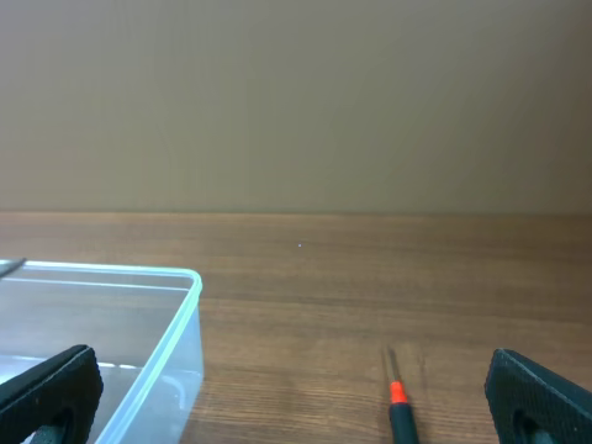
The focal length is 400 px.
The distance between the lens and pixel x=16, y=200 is 0.700 meters.
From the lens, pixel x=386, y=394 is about 0.320 meters away.
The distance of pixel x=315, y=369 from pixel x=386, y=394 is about 0.063 meters.
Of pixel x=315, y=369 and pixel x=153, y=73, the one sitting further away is pixel x=153, y=73.
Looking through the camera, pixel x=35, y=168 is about 0.670 meters away.
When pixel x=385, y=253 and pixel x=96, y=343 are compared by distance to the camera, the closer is pixel x=96, y=343.
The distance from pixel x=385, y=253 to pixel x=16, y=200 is 0.641 meters.
